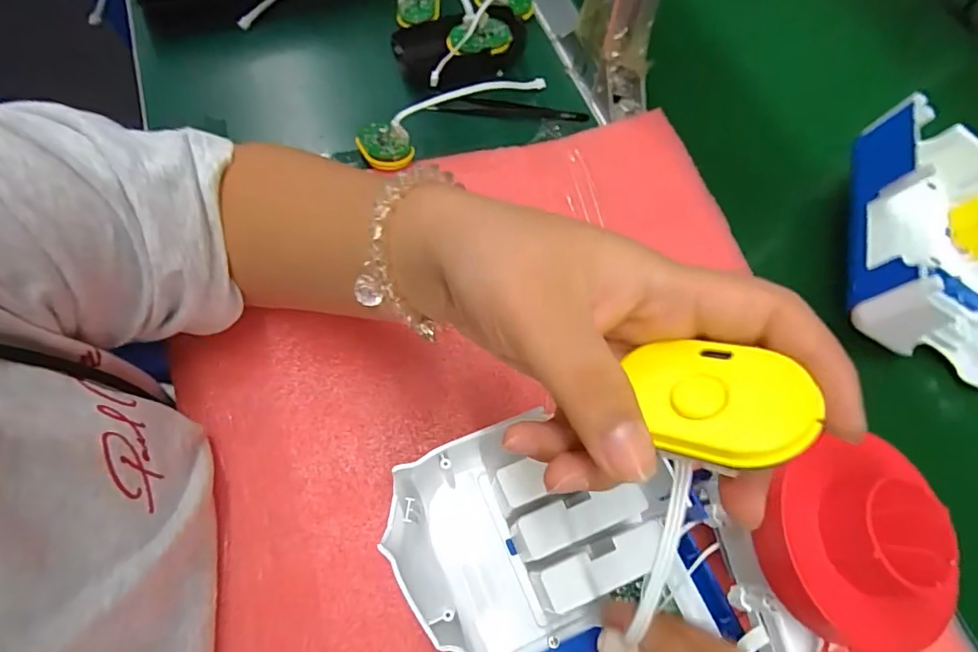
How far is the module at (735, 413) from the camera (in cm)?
13.6
